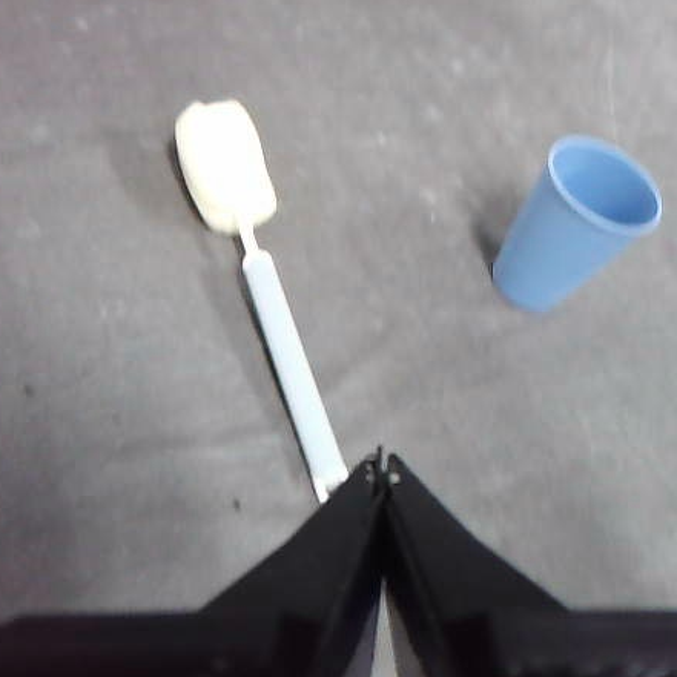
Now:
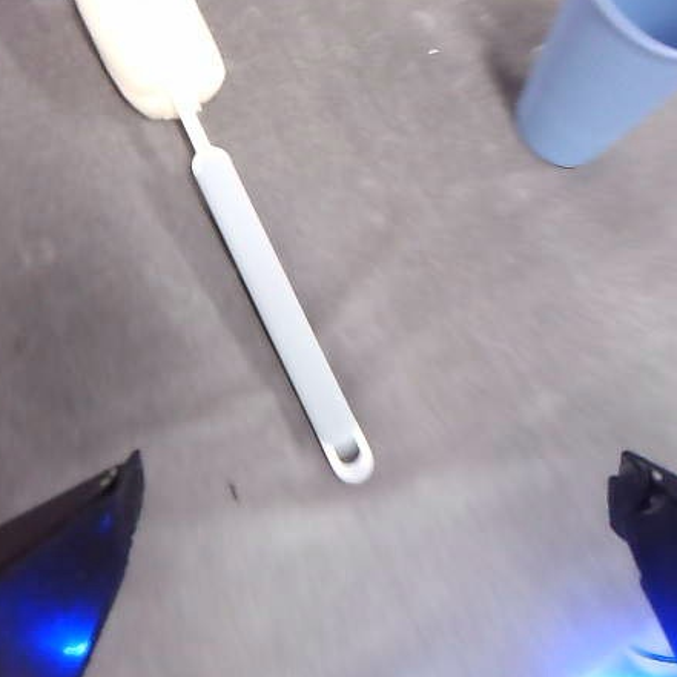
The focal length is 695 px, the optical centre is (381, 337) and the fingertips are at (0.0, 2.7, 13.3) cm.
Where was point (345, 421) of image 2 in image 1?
[335, 465]
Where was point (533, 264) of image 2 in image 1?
[497, 376]
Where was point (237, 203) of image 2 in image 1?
[273, 294]
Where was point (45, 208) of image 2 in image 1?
[123, 279]
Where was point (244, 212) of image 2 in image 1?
[278, 301]
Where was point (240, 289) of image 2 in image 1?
[263, 357]
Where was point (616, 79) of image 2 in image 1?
[568, 241]
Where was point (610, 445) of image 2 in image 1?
[549, 522]
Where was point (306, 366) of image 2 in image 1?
[309, 419]
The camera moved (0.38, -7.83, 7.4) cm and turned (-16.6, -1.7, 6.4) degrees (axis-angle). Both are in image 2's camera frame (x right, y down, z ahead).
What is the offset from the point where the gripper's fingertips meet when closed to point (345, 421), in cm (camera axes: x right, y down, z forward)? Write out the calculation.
Match in image 1: (335, 465)
Lens distortion: small
Without the rotation = (335, 465) rotated by (16.6, 1.7, -6.4) degrees = (359, 265)
Parallax in y = 265 - 421 = -156 px
Pixels from centre = 265 - 337 = -72 px
Depth = (focal length · move down - pixels from centre · move ahead) / parallax = (695 · (-7.83) - (-72) · 7.4) / (-156) = (-5441.85 - (-532.8)) / (-156) = -4909.05 / (-156) = 31.5 cm
Right of the camera = (x - centre x) · depth / focal length = (345 - 381) · 31.5 / 695 = -1.6 cm
Down from the camera = (y - centre y) · depth / focal length = (421 - 337) · 31.5 / 695 = 3.8 cm
From the fingertips = (right, down, depth) - fingertips = (-1.6, 3.8, 31.5) - (0.0, 2.7, 13.3) = (-1.6, 1.1, 18.2) cm
Would closing now pinch that exact spot? no
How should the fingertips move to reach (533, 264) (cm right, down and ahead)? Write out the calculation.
Match in image 1: (497, 376)
Lens distortion: small
Without the rotation = (497, 376) rotated by (16.6, 1.7, -6.4) degrees = (514, 157)
Parallax in y = 157 - 264 = -107 px
Pixels from centre = 157 - 337 = -180 px
Depth = (focal length · move down - pixels from centre · move ahead) / parallax = (695 · (-7.83) - (-180) · 7.4) / (-107) = (-5441.85 - (-1332)) / (-107) = -4109.85 / (-107) = 38.4 cm
Right of the camera = (x - centre x) · depth / focal length = (533 - 381) · 38.4 / 695 = 8.4 cm
Down from the camera = (y - centre y) · depth / focal length = (264 - 337) · 38.4 / 695 = -4.0 cm
From the fingertips = (right, down, depth) - fingertips = (8.4, -4.0, 38.4) - (0.0, 2.7, 13.3) = (8.4, -6.7, 25.1) cm
Would closing now pinch that exact spot? no
